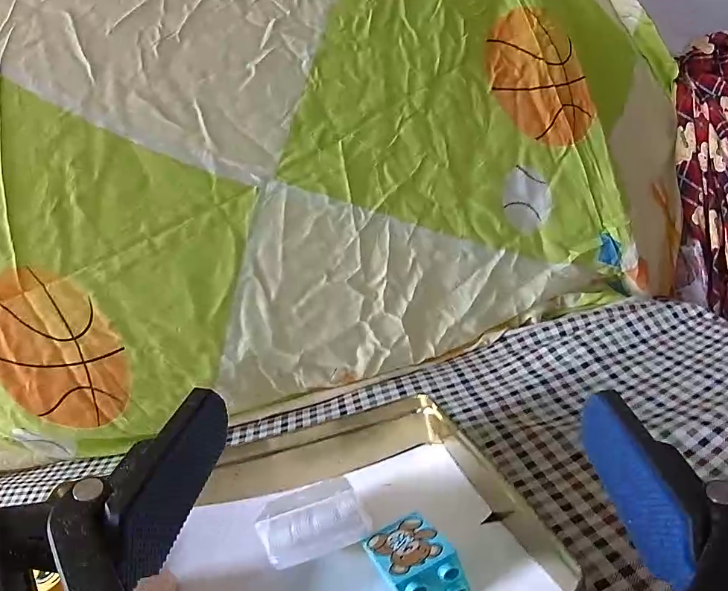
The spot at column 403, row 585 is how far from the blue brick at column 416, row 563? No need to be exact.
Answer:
0.01 m
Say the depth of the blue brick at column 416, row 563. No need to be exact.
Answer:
0.17 m
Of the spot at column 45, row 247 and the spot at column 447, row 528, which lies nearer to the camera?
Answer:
the spot at column 447, row 528
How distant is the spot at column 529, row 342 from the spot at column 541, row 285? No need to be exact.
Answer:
0.07 m
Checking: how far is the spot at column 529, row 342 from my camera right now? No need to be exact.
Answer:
0.42 m
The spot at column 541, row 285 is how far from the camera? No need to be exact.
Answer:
0.45 m
